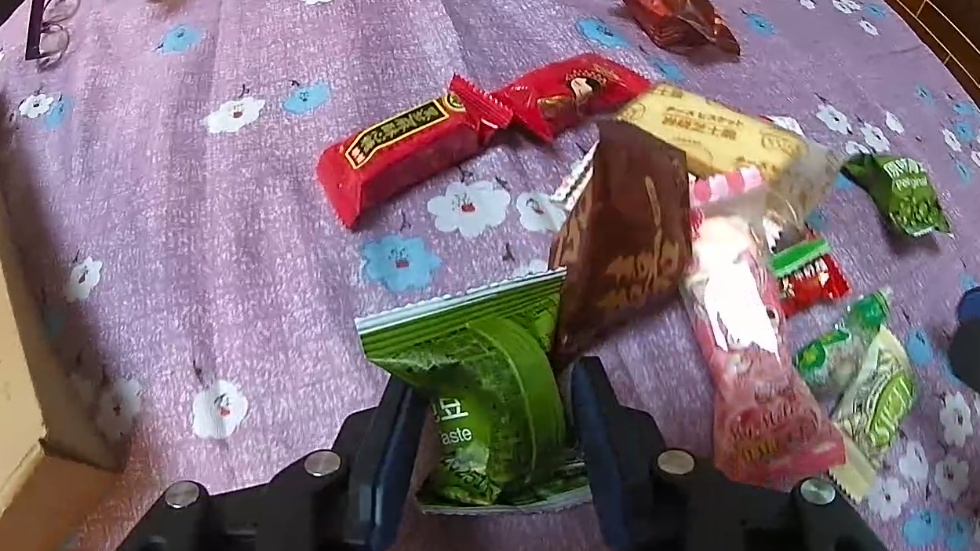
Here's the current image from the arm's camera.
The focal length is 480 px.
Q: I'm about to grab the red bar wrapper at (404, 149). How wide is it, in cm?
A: Approx. 2.5cm.
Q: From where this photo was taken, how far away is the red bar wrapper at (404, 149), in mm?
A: Approx. 156mm.
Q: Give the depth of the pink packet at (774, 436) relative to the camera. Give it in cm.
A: Approx. 10.9cm.
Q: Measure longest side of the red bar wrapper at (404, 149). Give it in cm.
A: Approx. 6.9cm.
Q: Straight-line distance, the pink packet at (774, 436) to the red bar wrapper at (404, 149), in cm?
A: Approx. 14.4cm.
